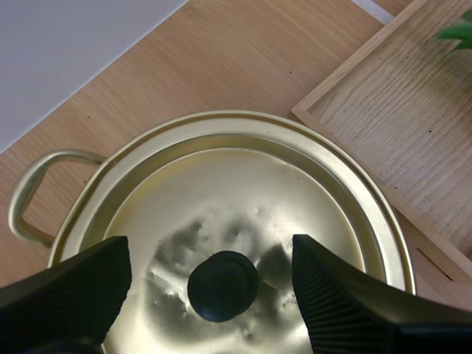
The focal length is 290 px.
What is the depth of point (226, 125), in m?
0.15
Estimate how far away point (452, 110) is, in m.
0.21
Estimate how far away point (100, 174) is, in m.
0.14
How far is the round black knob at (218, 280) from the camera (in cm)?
11.3
